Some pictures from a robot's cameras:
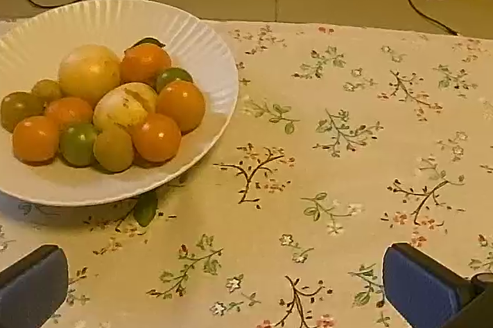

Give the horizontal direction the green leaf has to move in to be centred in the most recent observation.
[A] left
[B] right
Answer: [B]
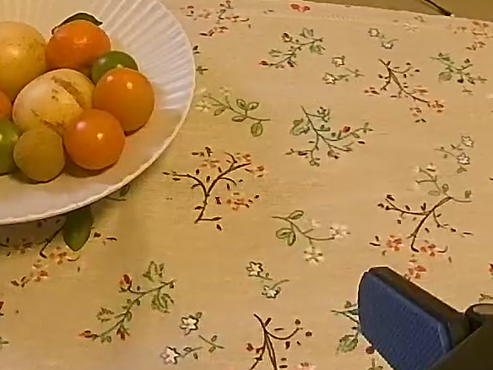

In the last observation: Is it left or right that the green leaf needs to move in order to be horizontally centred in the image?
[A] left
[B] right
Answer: [B]
